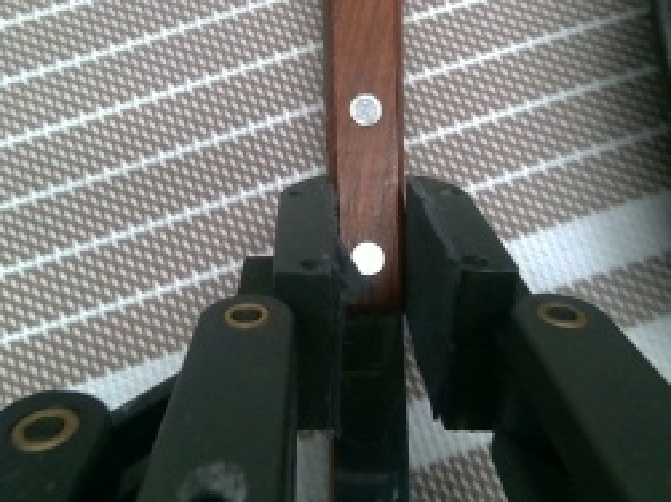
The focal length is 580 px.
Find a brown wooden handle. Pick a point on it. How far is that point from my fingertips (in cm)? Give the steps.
Where the fingertips would meet: pixel (362, 252), depth ≈ 11.2 cm
Brown wooden handle: pixel (359, 166), depth ≈ 9.6 cm
Ahead = object depth - fingertip depth = 9.6 - 11.2 = -1.6 cm
Right of the fingertips ≈ -0.2 cm
Down from the fingertips ≈ -1.5 cm
Total distance = √(ahead² + right² + down²) = √((-1.6)² + (-0.2)² + (-1.5)²) = 2.2 cm
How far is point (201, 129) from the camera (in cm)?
11.7
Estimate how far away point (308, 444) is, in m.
0.091
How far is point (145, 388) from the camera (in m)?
0.107
